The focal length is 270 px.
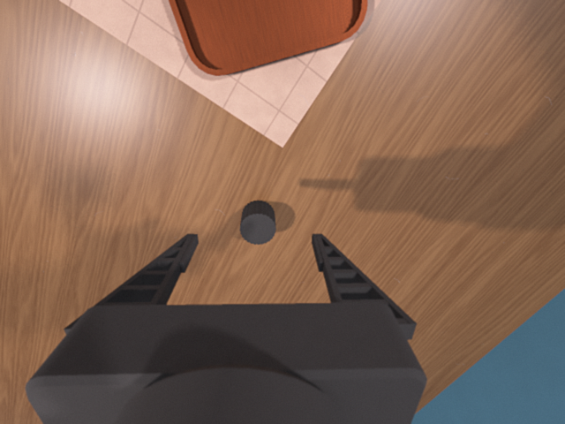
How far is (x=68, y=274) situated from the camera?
1.033 ft

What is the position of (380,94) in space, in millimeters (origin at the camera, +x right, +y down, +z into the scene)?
(90, -108, 248)

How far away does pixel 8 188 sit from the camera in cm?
26.5

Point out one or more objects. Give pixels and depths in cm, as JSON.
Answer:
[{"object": "cap", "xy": [258, 223], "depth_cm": 26.4}]

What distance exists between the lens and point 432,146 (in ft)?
0.895

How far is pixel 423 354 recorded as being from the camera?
425 millimetres

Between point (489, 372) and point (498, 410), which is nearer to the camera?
point (498, 410)

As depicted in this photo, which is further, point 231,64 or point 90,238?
point 90,238

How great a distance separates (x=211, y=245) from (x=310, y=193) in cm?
12.6

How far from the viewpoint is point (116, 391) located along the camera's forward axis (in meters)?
0.067

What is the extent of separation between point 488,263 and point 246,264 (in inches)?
12.15

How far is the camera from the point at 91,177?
0.266 metres

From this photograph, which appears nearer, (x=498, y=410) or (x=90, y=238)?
(x=90, y=238)

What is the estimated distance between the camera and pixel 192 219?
293 millimetres

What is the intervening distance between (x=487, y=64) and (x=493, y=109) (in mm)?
43

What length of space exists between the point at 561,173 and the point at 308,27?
313 mm

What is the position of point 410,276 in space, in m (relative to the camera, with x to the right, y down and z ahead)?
(0.164, 0.082, 0.349)

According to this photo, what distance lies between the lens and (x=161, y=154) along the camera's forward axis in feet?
0.851
